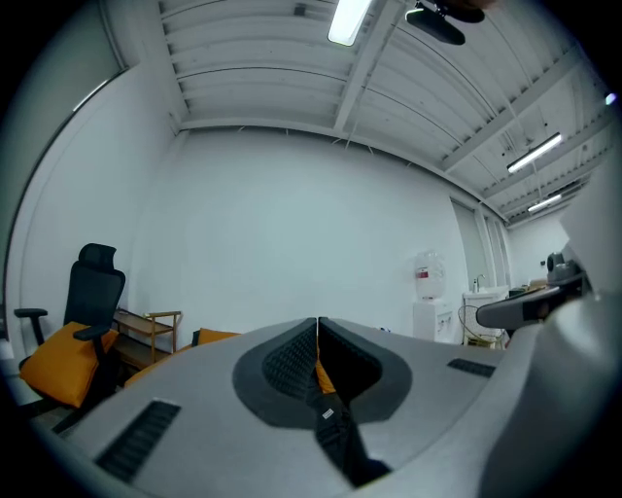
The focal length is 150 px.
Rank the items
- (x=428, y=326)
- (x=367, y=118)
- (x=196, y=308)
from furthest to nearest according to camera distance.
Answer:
(x=367, y=118) → (x=428, y=326) → (x=196, y=308)

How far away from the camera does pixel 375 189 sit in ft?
5.050

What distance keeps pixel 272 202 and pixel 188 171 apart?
103.4 cm

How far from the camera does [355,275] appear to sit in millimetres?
1243

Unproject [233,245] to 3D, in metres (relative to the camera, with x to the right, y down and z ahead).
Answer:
(-0.642, -0.019, 1.101)

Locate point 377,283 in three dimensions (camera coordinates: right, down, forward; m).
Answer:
(0.590, 0.327, 1.267)

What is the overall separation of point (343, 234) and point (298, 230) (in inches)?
16.00

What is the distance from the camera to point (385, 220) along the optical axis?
4.780 ft

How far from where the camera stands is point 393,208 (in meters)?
1.524

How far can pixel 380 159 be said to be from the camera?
67.36 inches

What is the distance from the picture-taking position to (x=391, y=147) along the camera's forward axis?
1.556 metres

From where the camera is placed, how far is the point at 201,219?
1.090 metres

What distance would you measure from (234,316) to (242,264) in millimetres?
410

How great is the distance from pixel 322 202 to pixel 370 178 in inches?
29.15

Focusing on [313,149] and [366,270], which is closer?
[366,270]

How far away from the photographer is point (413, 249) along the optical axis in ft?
4.760

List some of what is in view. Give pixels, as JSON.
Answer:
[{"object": "black office chair", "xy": [98, 282]}]

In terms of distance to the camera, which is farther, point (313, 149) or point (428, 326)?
point (313, 149)
